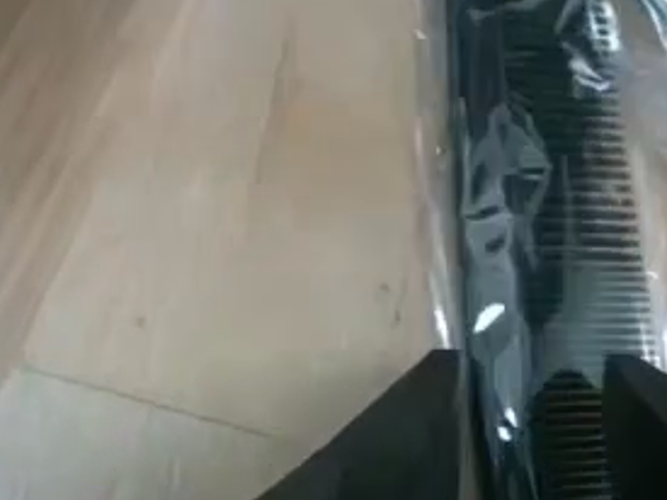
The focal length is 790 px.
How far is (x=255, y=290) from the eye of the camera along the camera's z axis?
84 millimetres

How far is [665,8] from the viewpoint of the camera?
0.346ft

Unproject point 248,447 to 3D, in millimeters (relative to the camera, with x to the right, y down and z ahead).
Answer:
(-8, 20, 80)

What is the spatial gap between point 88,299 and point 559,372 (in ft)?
0.164

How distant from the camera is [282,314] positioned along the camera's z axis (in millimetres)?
84

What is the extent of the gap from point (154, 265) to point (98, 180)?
11 mm

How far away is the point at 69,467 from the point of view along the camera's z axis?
3.03 inches

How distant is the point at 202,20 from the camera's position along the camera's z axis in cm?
9.3

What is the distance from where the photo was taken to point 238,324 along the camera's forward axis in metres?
0.083

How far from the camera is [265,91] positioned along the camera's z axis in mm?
91

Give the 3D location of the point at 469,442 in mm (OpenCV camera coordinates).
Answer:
(15, 21, 86)

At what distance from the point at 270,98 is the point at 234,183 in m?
0.011

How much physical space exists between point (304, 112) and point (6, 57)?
0.031m

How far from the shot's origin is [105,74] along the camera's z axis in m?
0.090

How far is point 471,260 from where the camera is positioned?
0.089 m

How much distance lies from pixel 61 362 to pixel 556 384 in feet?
0.167

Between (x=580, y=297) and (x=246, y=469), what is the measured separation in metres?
0.041

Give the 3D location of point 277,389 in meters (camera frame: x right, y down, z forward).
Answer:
(-0.005, 0.014, 0.082)
